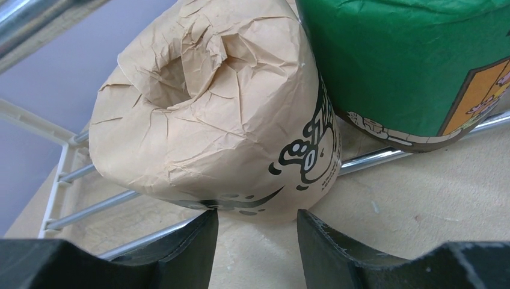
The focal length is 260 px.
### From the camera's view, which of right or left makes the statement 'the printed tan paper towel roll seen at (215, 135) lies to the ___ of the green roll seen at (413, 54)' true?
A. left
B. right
A

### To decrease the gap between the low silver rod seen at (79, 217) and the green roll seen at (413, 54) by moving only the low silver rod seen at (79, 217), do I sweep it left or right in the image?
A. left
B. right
B

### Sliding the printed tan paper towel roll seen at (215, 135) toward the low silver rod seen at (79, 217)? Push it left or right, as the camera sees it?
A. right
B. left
B

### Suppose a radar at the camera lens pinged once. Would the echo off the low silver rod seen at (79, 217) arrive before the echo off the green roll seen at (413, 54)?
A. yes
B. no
B

